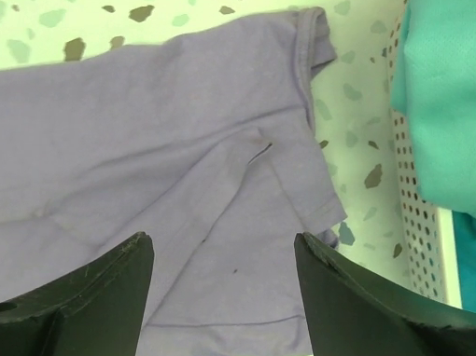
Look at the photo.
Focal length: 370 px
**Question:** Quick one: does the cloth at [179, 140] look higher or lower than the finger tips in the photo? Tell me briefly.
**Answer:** The cloth at [179, 140] is higher in the photo.

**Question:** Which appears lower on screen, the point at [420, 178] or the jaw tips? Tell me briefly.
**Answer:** The jaw tips are lower in the picture.

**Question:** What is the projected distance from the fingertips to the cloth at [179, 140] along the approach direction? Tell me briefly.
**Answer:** Estimated 14 centimeters.

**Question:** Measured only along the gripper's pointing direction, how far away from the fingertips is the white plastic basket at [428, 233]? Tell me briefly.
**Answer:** Approximately 6 centimeters.

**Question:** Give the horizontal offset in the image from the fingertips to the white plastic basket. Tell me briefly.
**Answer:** Estimate: 14 centimeters right.

